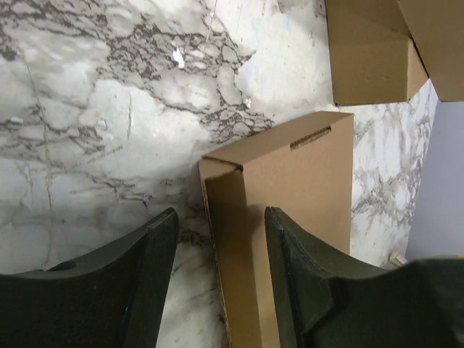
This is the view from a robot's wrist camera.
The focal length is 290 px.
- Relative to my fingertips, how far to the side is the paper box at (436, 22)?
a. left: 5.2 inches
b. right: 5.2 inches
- b
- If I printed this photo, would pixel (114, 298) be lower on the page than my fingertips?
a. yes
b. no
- a
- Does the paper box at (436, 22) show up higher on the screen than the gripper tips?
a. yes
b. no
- a
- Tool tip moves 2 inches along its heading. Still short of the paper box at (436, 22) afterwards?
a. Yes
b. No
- a
